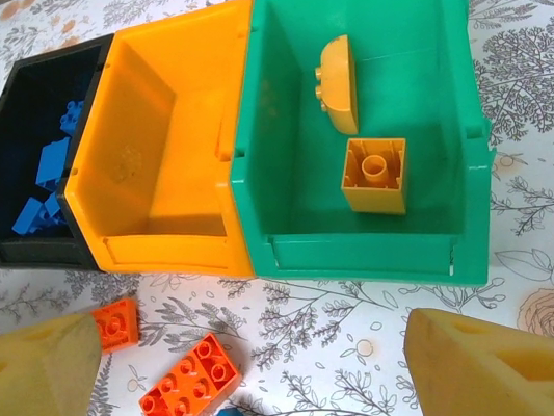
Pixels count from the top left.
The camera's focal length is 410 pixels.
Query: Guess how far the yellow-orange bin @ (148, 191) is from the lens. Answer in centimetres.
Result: 32.8 centimetres
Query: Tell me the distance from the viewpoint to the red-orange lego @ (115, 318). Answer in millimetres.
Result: 291 millimetres
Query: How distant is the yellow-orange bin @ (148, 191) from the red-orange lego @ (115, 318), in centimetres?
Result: 9.8 centimetres
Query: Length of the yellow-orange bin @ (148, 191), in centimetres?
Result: 18.0 centimetres
